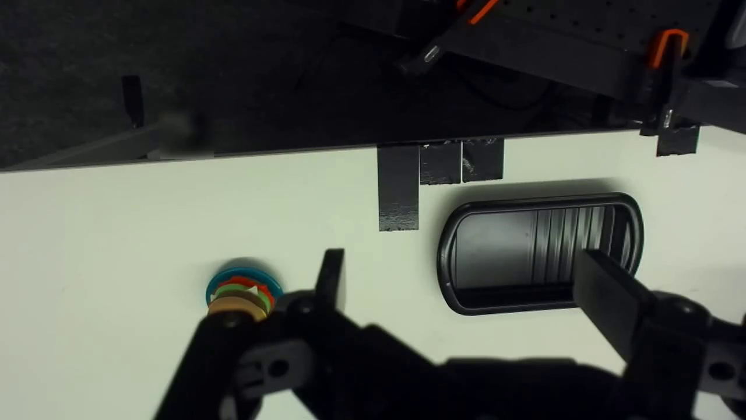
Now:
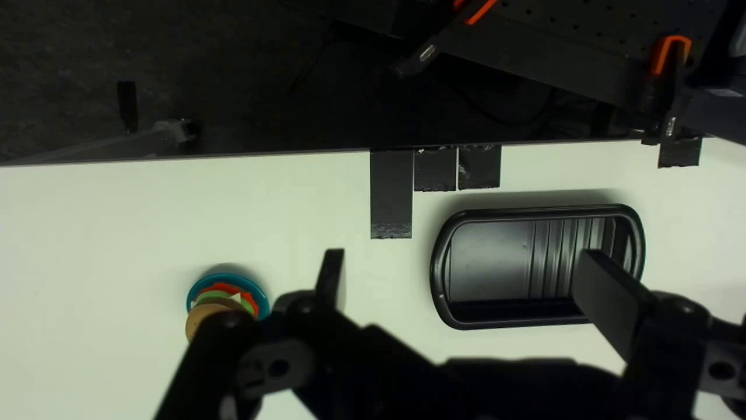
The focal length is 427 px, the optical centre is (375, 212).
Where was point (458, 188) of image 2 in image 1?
[462, 180]
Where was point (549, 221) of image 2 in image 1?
[550, 211]
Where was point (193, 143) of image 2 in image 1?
[200, 137]
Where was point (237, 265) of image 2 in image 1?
[253, 259]
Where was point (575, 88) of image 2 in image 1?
[575, 83]
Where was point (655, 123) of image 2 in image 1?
[653, 116]
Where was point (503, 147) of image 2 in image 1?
[506, 140]
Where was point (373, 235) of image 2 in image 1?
[381, 228]
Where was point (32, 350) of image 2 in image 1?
[60, 343]
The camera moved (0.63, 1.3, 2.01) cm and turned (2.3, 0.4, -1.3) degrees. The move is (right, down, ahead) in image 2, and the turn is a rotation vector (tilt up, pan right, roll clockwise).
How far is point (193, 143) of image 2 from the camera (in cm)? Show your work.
Same point in image 1: (200, 137)
Lens distortion: small
Corrected for the turn = (200, 137) rotated by (-2.3, -0.4, 1.3) degrees = (199, 150)
Shift in y = 150 - 143 = 7 px, too small to triangulate
Estimated depth ~ 123.0 cm
